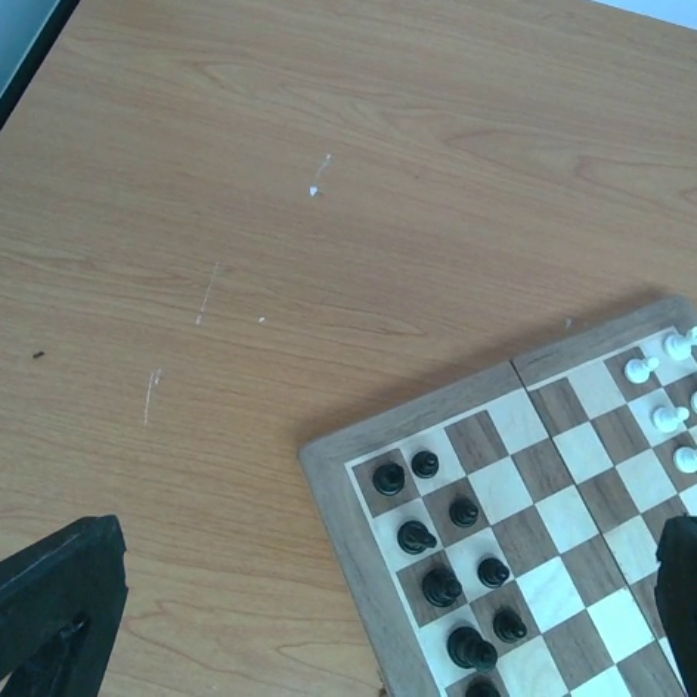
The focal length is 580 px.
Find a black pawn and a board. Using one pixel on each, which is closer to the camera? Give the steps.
Black pawn: at (470, 651), depth: about 28.8 cm
Board: at (545, 437), depth: about 34.8 cm
Depths: 28.8 < 34.8
Answer: black pawn
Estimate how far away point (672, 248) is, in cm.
44.4
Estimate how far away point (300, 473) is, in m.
0.345
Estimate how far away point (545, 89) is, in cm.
48.6
